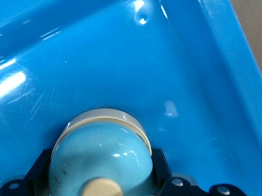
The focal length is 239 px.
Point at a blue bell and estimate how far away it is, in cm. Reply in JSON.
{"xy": [101, 170], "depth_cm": 11.4}
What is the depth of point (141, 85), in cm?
14.9
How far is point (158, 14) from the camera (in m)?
0.143
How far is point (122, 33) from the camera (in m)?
0.145
